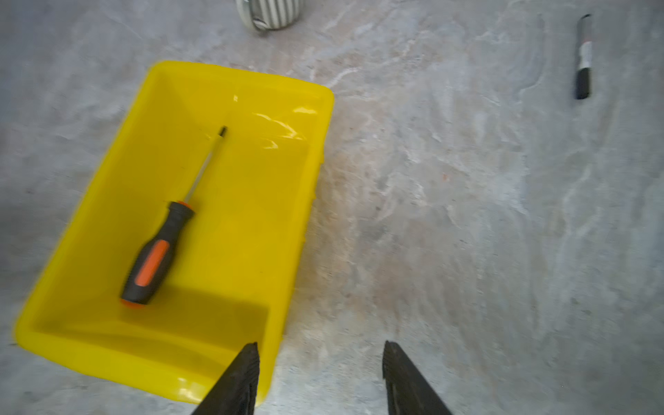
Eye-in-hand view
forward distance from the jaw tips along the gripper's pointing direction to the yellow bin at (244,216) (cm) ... 17
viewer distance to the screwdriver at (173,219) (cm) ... 23
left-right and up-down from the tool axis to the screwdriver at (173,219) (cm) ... left by 15 and down by 2
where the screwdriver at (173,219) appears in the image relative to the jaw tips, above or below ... above
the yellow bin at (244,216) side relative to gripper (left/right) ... left
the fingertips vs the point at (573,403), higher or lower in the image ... higher
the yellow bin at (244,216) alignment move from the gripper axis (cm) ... left by 9 and down by 3
